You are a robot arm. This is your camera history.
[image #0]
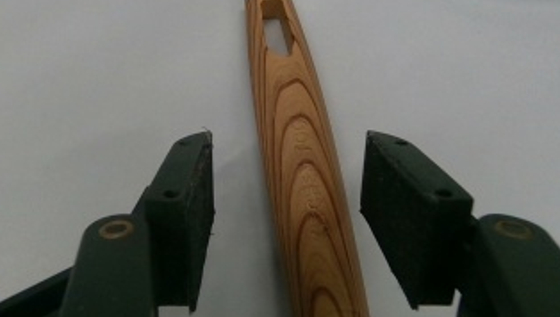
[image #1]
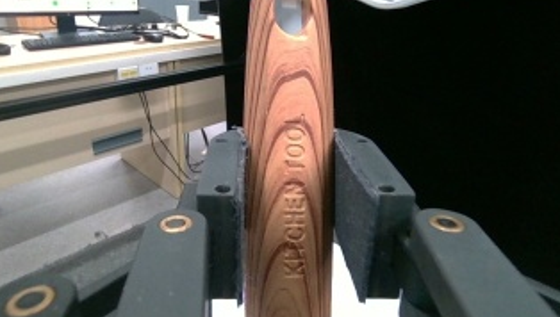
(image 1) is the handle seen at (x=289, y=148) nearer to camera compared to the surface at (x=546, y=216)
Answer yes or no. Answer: yes
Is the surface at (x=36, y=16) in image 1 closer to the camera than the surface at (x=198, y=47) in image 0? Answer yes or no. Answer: no
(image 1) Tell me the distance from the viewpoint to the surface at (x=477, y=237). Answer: approx. 69 millimetres
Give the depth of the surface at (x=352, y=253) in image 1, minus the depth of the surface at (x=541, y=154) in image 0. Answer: -46 millimetres
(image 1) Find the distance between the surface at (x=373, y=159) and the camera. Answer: approx. 91 millimetres
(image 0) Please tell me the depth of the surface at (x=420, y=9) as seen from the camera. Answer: approx. 142 millimetres
